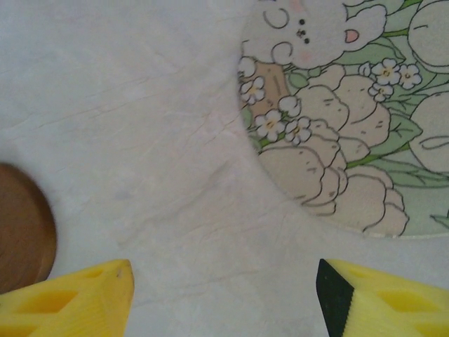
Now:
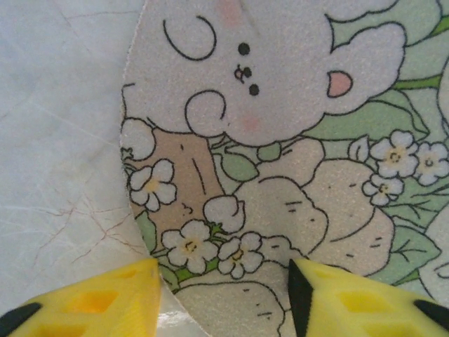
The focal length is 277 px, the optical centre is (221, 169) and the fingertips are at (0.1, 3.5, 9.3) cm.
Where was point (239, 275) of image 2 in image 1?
[297, 142]
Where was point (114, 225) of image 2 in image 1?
[229, 122]
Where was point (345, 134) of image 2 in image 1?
[356, 61]
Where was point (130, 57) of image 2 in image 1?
[247, 28]
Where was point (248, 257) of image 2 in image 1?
[302, 132]
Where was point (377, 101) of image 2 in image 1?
[373, 43]
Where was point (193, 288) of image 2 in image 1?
[269, 151]
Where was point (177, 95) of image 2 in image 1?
[268, 45]
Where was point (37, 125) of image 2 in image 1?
[197, 70]
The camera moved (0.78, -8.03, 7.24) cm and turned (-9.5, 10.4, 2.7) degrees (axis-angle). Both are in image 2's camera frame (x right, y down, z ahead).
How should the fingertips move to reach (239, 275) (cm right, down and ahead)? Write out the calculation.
Same point in image 1: (297, 142)
Lens distortion: small
Corrected for the turn = (297, 142) rotated by (9.5, -10.4, -2.7) degrees = (244, 94)
Shift in y = 94 - 275 = -181 px
Pixels from centre = 94 - 169 = -75 px
Depth = (focal length · move down - pixels from centre · move ahead) / shift = (277 · (-8.03) - (-75) · 7.24) / (-181) = (-2224.31 - (-543)) / (-181) = -1681.31 / (-181) = 9.3 cm
Right of the camera = (x - centre x) · depth / focal length = (239 - 221) · 9.3 / 277 = 0.6 cm
Down from the camera = (y - centre y) · depth / focal length = (275 - 169) · 9.3 / 277 = 3.6 cm
Offset = (right, down, depth) - fingertips = (0.6, 3.6, 9.3) - (0.1, 3.5, 9.3) = (0.5, 0.1, 0.0) cm
Between the fingers? yes
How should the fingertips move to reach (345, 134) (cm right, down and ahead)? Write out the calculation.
Same point in image 1: (356, 61)
Lens distortion: small
Corrected for the turn = (356, 61) rotated by (9.5, -10.4, -2.7) degrees = (300, 8)
Shift in y = 8 - 134 = -126 px
Pixels from centre = 8 - 169 = -161 px
Depth = (focal length · move down - pixels from centre · move ahead) / shift = (277 · (-8.03) - (-161) · 7.24) / (-126) = (-2224.31 - (-1165.64)) / (-126) = -1058.67 / (-126) = 8.4 cm
Right of the camera = (x - centre x) · depth / focal length = (345 - 221) · 8.4 / 277 = 3.8 cm
Down from the camera = (y - centre y) · depth / focal length = (134 - 169) · 8.4 / 277 = -1.1 cm
Offset = (right, down, depth) - fingertips = (3.8, -1.1, 8.4) - (0.1, 3.5, 9.3) = (3.7, -4.6, -0.9) cm
Between the fingers? no
